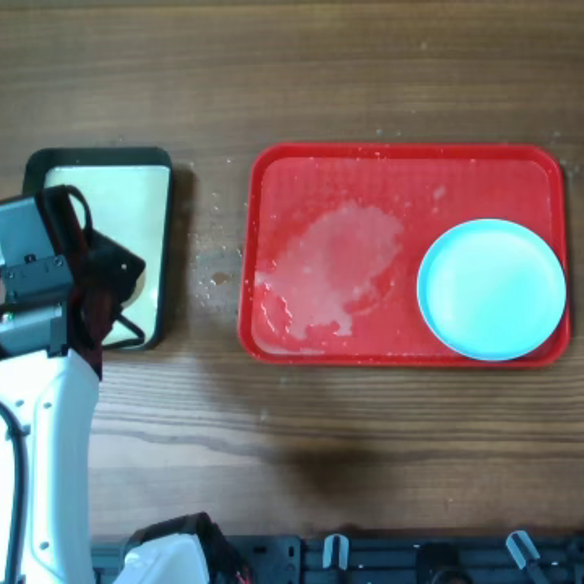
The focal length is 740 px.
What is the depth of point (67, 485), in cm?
45.7
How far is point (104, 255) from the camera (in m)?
0.687
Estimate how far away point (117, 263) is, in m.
0.691
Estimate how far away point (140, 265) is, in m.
0.696
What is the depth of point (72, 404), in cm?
49.1
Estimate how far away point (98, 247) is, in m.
0.684
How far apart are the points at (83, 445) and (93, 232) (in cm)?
25.1
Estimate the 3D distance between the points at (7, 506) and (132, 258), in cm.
30.3
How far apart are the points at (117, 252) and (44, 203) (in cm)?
12.5
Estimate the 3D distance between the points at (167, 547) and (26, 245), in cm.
28.3
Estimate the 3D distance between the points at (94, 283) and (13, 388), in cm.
15.0
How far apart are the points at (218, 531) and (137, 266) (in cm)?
26.5
